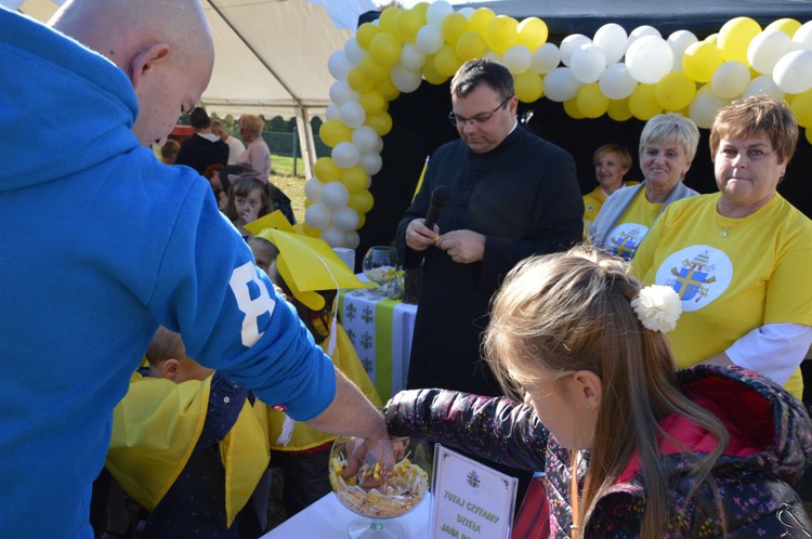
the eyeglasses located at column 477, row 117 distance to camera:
2.0 metres
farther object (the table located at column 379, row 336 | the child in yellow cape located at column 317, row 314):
the table
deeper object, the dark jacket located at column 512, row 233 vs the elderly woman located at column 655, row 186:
the elderly woman
